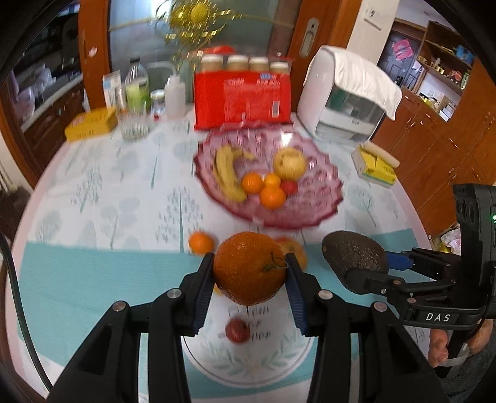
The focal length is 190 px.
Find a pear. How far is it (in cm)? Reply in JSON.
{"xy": [290, 163], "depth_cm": 33.9}
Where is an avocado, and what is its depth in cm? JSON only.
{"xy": [353, 256], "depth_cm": 15.3}
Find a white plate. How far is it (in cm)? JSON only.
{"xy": [248, 366], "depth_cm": 19.8}
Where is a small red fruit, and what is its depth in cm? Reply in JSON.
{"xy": [237, 330], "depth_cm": 20.2}
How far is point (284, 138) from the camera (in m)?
0.41
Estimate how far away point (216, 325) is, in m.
0.23
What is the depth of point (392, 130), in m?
1.44
